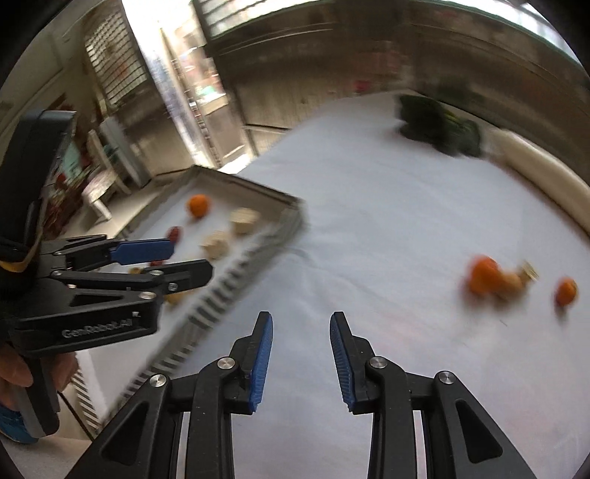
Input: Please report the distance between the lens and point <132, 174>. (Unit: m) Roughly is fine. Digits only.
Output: 2.13
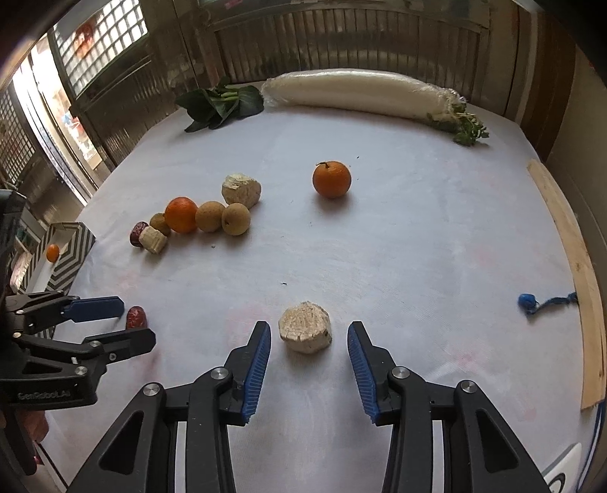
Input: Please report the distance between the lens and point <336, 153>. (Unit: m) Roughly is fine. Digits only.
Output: 0.24
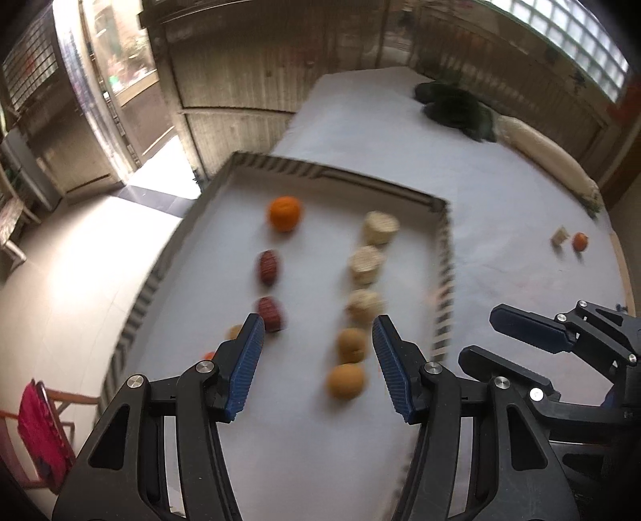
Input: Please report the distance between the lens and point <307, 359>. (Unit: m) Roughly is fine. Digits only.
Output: 0.17
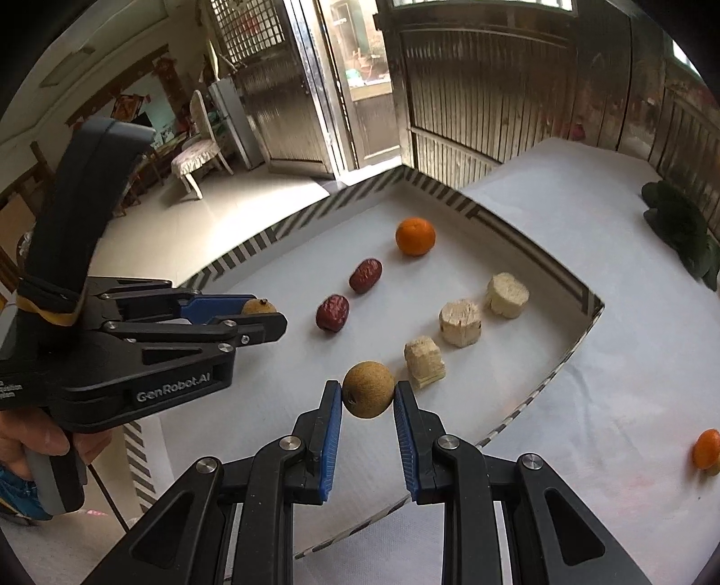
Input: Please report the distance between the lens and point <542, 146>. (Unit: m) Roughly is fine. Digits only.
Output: 0.32
